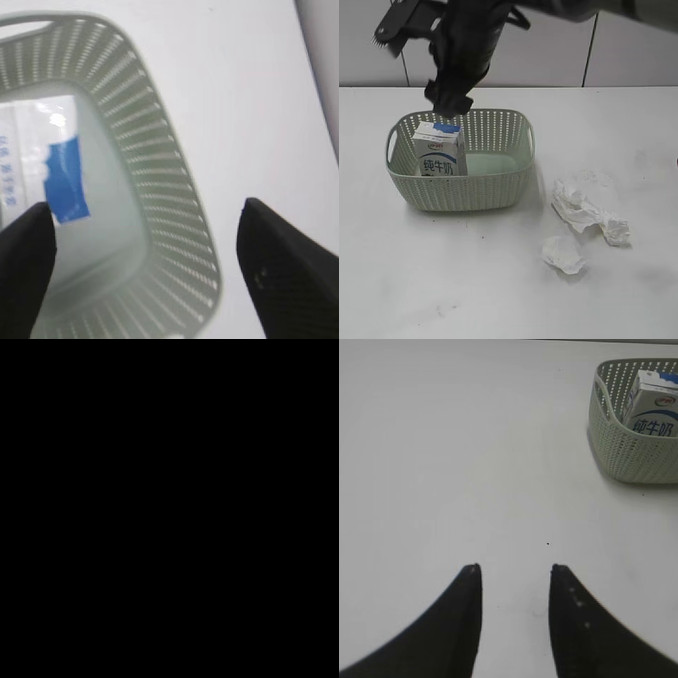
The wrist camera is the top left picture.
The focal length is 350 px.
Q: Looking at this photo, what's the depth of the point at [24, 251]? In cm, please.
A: about 9.2 cm
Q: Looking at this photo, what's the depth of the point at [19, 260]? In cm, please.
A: about 9.0 cm
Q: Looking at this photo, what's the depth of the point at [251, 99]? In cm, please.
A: about 32.2 cm
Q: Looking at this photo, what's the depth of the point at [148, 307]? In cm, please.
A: about 28.2 cm
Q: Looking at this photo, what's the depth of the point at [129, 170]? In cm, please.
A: about 27.9 cm
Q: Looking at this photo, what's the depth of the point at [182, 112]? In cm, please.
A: about 29.6 cm
